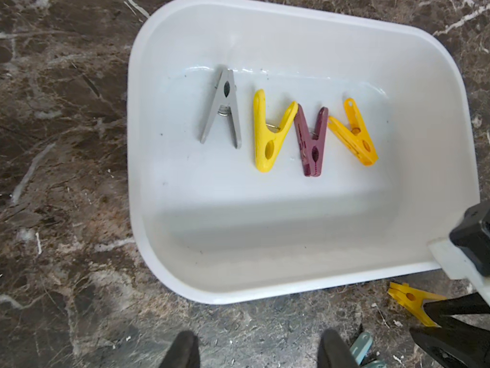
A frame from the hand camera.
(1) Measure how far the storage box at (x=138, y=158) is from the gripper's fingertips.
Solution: 4.1in.
